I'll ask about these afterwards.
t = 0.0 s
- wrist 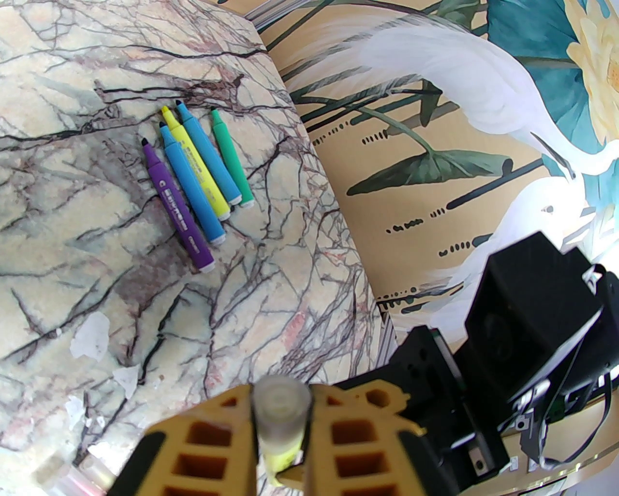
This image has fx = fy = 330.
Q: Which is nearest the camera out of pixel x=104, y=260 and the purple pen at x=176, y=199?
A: pixel x=104, y=260
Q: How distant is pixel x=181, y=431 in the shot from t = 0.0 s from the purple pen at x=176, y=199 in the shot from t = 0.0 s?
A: 8.3 inches
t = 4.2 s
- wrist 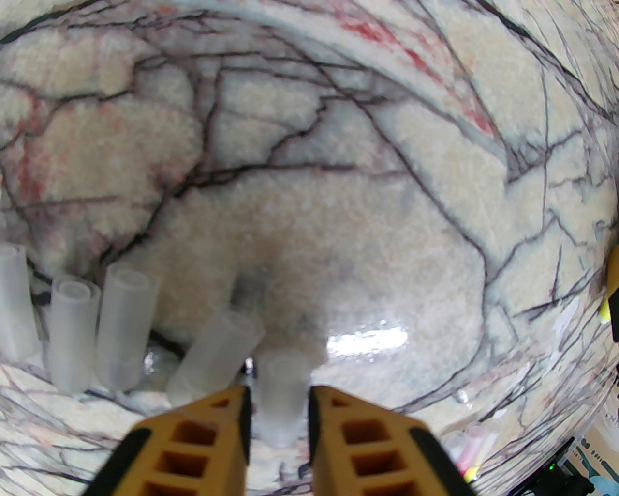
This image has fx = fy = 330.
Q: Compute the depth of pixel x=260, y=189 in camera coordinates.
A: 3.3 inches
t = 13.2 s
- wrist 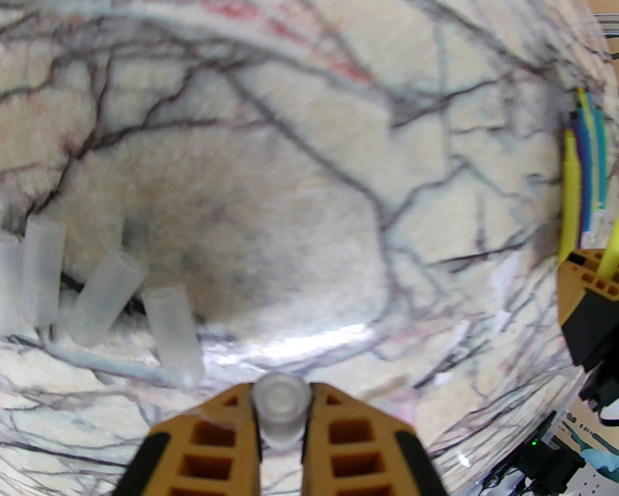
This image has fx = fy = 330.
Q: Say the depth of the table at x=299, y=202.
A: 4.5 inches
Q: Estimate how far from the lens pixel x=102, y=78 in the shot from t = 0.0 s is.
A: 8.6 inches
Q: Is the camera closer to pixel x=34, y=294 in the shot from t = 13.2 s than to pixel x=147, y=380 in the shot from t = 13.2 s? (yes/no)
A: yes
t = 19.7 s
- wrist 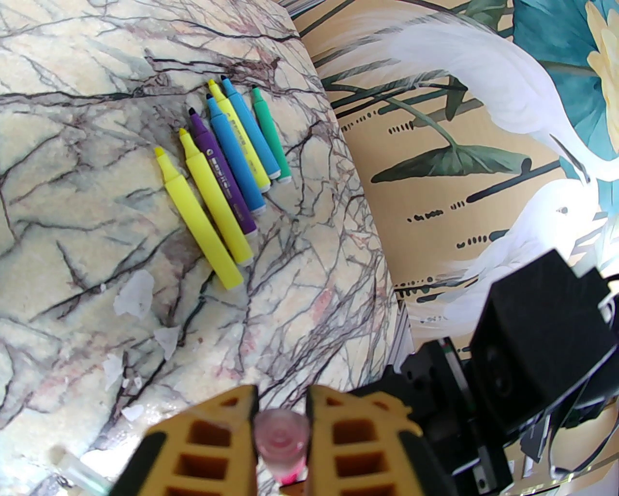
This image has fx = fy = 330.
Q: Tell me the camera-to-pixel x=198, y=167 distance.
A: 9.4 inches
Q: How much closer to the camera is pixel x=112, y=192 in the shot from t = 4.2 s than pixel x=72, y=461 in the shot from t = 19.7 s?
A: 1.3 inches
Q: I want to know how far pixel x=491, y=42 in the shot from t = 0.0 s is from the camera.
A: 16.9 inches
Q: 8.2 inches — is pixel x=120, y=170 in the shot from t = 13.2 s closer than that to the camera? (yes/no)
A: yes
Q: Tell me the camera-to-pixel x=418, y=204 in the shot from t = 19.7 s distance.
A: 24.9 inches
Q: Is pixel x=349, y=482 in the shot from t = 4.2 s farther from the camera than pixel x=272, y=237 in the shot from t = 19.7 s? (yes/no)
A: no
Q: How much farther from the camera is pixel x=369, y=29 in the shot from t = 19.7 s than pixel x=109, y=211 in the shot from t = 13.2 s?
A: 17.6 inches
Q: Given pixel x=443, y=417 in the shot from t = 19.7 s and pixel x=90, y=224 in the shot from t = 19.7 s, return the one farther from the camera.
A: pixel x=90, y=224 in the shot from t = 19.7 s
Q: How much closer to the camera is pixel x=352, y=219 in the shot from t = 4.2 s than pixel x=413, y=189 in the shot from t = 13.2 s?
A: 1.4 inches
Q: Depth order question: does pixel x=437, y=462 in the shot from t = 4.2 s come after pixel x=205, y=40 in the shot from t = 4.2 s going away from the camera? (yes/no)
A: no
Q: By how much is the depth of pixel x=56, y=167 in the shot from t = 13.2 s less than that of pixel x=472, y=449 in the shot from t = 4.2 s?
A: 1.5 inches
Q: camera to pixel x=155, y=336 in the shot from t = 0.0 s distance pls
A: 8.3 inches
